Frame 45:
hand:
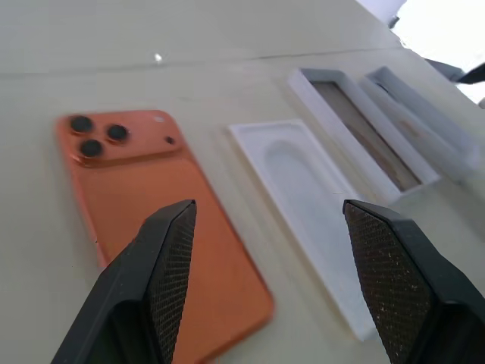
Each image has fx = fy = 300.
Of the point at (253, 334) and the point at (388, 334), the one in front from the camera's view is the point at (388, 334).
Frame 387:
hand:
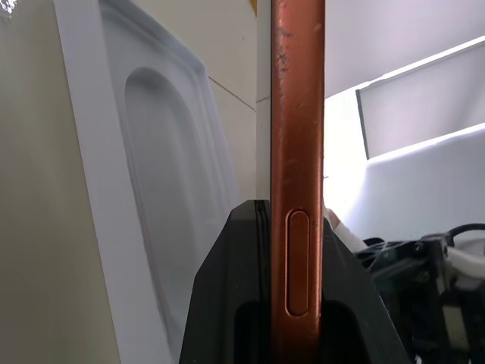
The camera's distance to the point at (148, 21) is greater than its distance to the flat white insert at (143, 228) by seven centimetres.
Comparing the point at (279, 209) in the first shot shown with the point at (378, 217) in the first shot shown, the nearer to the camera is the point at (378, 217) in the first shot shown.
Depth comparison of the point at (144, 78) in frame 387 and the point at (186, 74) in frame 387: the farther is the point at (186, 74) in frame 387.
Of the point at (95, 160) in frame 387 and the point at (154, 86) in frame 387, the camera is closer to the point at (95, 160) in frame 387.
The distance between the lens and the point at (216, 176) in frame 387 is twenty-two centimetres.
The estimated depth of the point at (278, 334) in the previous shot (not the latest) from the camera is seventeen centimetres.
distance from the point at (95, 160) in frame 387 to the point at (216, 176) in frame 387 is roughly eleven centimetres
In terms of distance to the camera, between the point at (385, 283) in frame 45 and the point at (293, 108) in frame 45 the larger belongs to the point at (293, 108) in frame 45.
